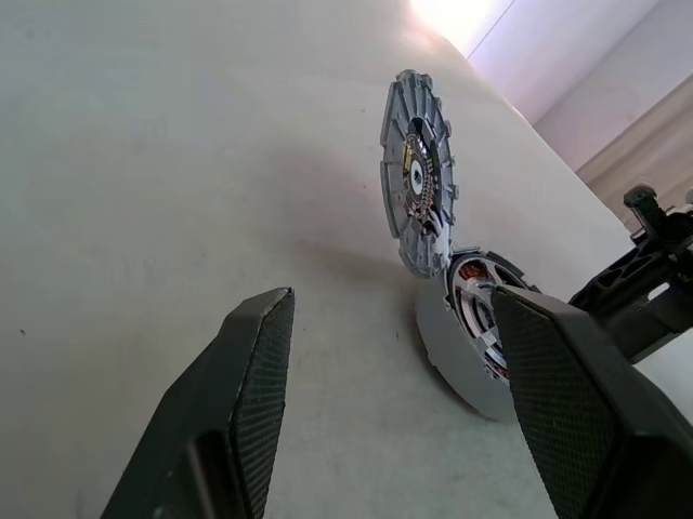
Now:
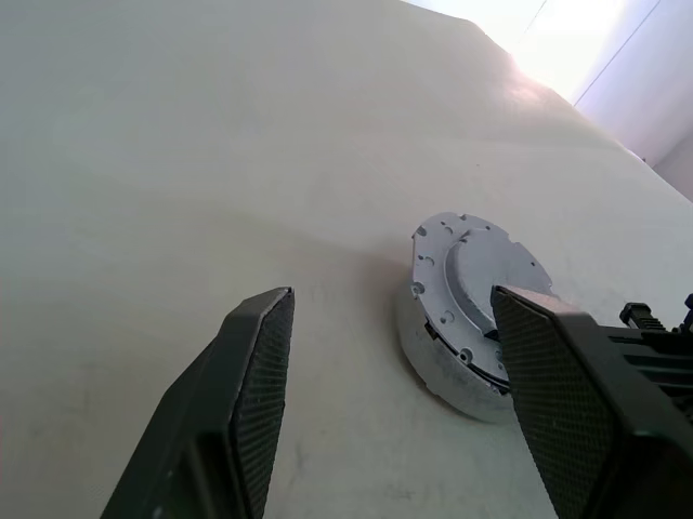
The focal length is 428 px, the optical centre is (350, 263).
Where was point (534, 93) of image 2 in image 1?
[429, 40]
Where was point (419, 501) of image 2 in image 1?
hidden
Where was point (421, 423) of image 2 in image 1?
hidden
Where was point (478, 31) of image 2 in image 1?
out of view
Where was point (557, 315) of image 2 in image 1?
on the gripper
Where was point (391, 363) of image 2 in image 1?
hidden
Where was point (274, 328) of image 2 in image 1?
on the gripper
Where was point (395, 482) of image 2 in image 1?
hidden
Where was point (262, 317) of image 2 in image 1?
on the gripper
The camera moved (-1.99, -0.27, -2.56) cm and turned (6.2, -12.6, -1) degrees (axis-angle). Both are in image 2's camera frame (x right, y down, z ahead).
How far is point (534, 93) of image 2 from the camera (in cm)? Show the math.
In image 1: (429, 40)
Lens distortion: small
Corrected for the turn = (429, 40) rotated by (-6.2, 12.6, 1) degrees = (529, 86)
Disparity in y = 86 − 93 = -7 px, too small to triangulate
Estimated depth ≈ 62.7 cm
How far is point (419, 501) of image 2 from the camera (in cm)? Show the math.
In image 1: hidden, so can't triangulate
Estimated depth ≈ 15.5 cm
